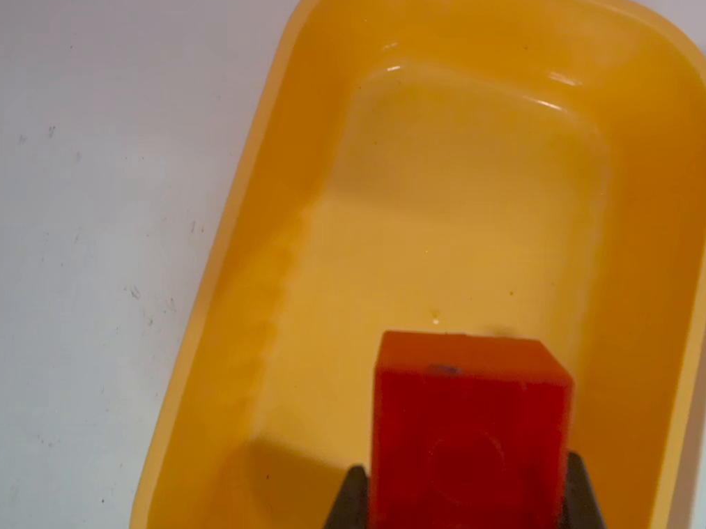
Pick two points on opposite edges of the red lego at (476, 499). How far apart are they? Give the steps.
Physical size ≈ 3.1 cm
Endpoints: (369, 494), (561, 504)
Size in the image = √((561 - 369)² + (504 - 494)²) = 192 px
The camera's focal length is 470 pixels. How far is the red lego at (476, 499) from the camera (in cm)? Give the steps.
Depth = focal length × physical size / size in the image = 470 × 3.1 / 192 = 7.6 cm
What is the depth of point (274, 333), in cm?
21.2
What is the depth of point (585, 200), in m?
0.223
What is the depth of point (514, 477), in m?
0.074
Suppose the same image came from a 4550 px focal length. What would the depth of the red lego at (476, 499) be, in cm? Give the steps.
Depth = focal length × physical size / size in the image = 4550 × 3.1 / 192 = 73.5 cm
